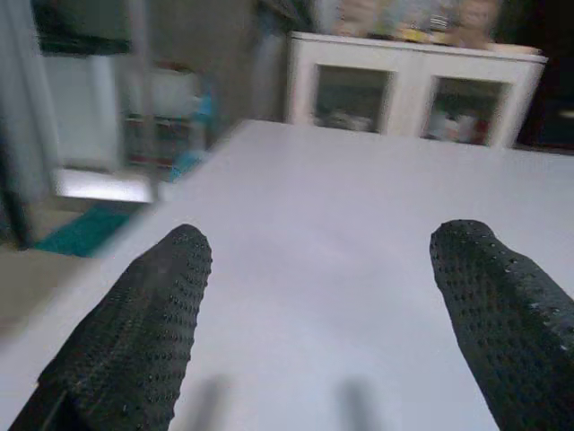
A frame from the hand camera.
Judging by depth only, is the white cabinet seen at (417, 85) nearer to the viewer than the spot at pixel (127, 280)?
no

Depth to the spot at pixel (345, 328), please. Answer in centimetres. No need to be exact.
Around 24 centimetres.

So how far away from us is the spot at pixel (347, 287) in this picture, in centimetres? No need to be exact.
The camera is 27 centimetres from the spot at pixel (347, 287).

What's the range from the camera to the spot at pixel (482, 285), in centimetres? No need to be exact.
I'd say 8 centimetres.

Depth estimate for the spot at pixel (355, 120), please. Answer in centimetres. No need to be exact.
105 centimetres.

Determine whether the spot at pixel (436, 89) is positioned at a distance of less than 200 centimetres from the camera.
yes

